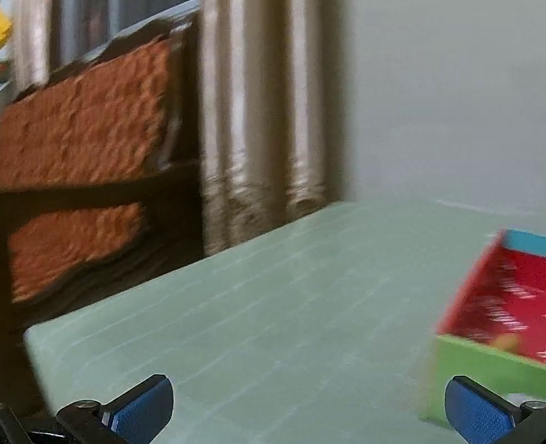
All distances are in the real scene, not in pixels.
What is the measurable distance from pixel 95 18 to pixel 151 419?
199.7 centimetres

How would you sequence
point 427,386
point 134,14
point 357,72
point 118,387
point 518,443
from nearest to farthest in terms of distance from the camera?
point 518,443
point 427,386
point 118,387
point 357,72
point 134,14

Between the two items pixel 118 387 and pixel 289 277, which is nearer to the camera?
pixel 118 387

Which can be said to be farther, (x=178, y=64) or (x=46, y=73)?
(x=46, y=73)

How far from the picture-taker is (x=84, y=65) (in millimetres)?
1120

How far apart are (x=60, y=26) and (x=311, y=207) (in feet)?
5.128

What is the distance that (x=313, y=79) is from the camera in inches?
26.72

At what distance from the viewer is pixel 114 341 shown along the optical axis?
300mm

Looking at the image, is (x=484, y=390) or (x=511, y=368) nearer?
(x=484, y=390)

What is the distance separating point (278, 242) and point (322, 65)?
39.4cm

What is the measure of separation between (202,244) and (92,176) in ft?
1.177

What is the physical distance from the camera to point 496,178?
1.885 feet

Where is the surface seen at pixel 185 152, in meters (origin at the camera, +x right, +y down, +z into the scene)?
(-0.172, -0.138, 0.803)

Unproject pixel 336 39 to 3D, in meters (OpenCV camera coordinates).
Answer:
(0.107, -0.332, 0.702)

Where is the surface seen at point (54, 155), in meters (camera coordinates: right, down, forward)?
(-0.663, -0.218, 1.144)

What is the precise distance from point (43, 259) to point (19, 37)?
4.274ft

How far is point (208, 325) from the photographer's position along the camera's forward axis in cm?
32.1

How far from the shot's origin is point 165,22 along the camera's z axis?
0.860 meters

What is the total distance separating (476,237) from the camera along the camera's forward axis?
20.49 inches

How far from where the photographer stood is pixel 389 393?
0.758 ft

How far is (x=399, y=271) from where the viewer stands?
16.24 inches

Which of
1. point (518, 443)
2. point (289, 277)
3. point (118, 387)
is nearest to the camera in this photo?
point (518, 443)

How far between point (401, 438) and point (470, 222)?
0.504m
